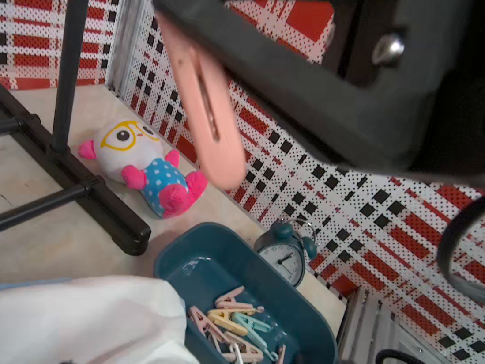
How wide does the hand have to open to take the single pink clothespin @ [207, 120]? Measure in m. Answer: Maybe 0.014 metres.
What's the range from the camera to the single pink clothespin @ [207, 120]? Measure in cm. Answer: Estimated at 8.9 centimetres.
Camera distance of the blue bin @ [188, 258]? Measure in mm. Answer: I'd estimate 448 millimetres.
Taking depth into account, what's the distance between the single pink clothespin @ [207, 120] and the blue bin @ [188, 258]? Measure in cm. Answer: My estimate is 37.1 centimetres.
